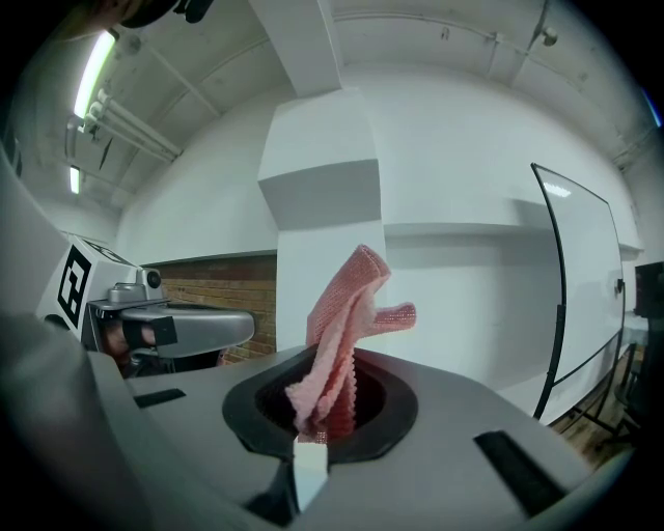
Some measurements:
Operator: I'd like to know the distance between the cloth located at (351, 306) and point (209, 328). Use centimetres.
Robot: about 10.0 centimetres
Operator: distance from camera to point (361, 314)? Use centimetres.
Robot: about 9.9 centimetres
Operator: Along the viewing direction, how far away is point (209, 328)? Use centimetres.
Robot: about 8.7 centimetres
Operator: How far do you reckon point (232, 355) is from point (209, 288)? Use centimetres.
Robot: about 46.0 centimetres
